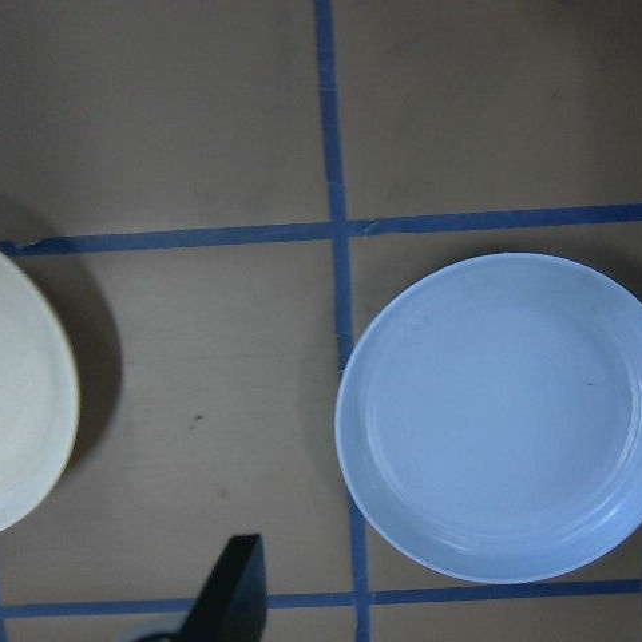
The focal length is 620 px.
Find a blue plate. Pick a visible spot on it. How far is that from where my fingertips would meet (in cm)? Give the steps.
Where the fingertips would meet: at (449, 545), depth ≈ 16.0 cm
Blue plate: at (512, 407), depth ≈ 34.7 cm
Forward = object depth − fingertip depth = 34.7 − 16.0 = 18.7 cm
Right of the fingertips ≈ 4.9 cm
Down from the fingertips ≈ -0.9 cm
Total distance = √(forward² + right² + down²) = √(18.7² + 4.9² + (-0.9)²) = 19.4 cm
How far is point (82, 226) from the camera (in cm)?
33.0
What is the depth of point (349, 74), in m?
0.31
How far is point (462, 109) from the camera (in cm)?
31.6
